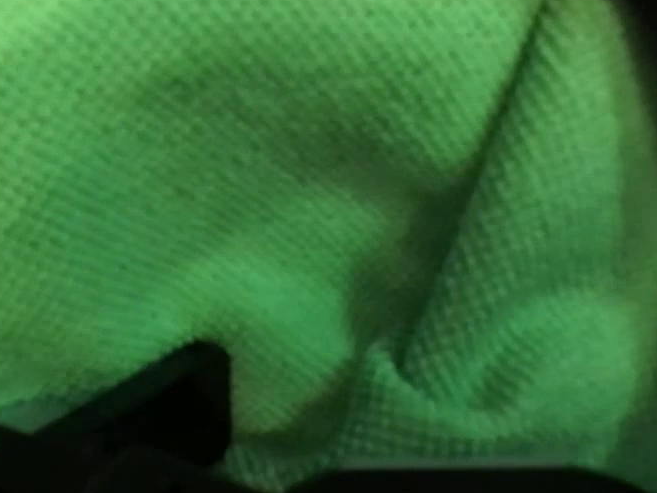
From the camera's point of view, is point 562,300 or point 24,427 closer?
point 24,427

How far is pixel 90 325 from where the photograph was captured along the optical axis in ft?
0.39

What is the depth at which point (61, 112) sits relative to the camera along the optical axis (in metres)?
0.10

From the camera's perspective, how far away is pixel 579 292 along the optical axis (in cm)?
12.8

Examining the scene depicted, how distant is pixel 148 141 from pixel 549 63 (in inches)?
2.41

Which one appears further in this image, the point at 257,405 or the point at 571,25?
the point at 257,405

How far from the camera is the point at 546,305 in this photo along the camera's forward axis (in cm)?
12.7

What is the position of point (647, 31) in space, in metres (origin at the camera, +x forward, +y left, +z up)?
(0.111, -0.046, 0.031)

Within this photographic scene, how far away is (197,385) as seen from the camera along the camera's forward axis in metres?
0.12

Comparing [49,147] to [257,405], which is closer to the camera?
[49,147]

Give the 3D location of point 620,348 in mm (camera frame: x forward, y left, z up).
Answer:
(129, -48, -17)

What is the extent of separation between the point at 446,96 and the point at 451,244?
26 millimetres

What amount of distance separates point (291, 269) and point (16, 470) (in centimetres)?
5.4

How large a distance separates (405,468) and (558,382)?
4.0 cm

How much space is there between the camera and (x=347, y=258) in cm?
12.6

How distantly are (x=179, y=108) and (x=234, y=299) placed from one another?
0.115 feet

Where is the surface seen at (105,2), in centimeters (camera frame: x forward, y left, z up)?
(9.9, 3.1, 3.4)

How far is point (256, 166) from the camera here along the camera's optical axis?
11.6 cm

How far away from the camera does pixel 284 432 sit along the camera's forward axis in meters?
0.13

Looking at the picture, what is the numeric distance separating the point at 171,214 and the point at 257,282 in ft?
0.06

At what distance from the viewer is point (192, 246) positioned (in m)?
0.12
